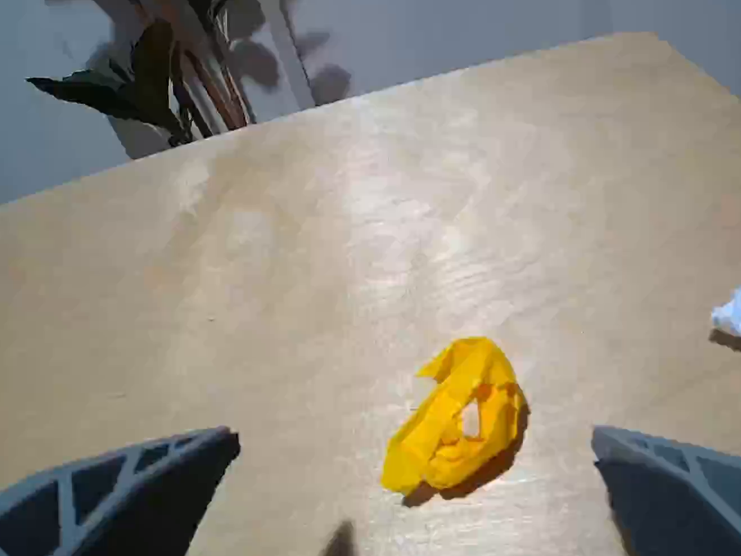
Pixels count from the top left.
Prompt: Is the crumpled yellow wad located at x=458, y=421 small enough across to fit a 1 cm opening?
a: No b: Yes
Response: a

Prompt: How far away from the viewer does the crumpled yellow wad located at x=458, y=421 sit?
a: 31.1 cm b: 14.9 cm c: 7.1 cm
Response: b

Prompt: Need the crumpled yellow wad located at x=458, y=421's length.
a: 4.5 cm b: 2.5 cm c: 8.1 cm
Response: a

